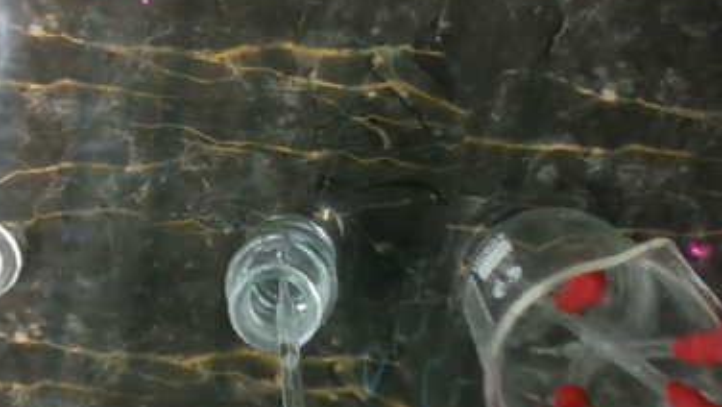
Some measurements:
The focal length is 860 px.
What's the range from the camera to point (x=406, y=208)?
=> 39.5 cm
What's the depth to point (x=336, y=198)?
=> 39.4 cm
From where this photo was taken, how far away is point (x=479, y=25)?
=> 37.9 cm
What's the range from the camera to point (x=12, y=296)?
=> 40.4 cm
